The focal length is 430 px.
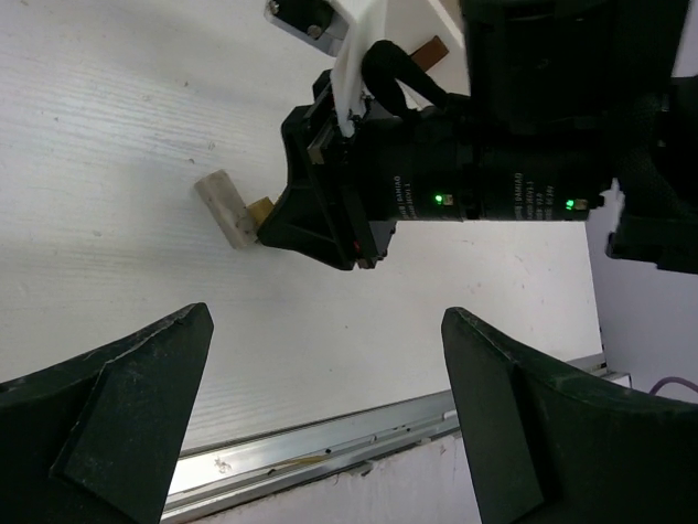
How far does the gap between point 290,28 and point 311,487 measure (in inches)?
11.66

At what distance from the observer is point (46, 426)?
0.068 metres

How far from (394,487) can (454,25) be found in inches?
16.23

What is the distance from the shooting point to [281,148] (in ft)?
1.131

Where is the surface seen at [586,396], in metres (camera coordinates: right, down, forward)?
(0.039, 0.022, 0.071)

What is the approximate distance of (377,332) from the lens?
0.382 meters

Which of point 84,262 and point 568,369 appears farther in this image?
point 84,262

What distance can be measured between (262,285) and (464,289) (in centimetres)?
24.9

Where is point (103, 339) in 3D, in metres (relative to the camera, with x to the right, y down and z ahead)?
(-0.141, 0.044, 0.243)

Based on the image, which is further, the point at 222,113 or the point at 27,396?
the point at 222,113

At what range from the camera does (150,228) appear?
0.883ft

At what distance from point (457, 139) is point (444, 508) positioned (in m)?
0.355

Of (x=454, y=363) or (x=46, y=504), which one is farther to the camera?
(x=454, y=363)

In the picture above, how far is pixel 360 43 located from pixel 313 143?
0.156ft

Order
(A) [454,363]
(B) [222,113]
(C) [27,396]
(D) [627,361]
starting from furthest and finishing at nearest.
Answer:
(D) [627,361] > (B) [222,113] > (A) [454,363] > (C) [27,396]

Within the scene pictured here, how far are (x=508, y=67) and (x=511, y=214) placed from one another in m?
0.072

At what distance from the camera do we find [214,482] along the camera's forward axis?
272 mm

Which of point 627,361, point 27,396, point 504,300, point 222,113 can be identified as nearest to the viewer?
point 27,396

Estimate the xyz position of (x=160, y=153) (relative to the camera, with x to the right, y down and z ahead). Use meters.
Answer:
(-0.124, -0.071, 0.280)

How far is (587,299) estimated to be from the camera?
68.7 centimetres

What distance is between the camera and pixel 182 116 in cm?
29.4

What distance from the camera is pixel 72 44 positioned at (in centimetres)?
25.5

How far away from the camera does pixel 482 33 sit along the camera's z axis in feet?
0.486
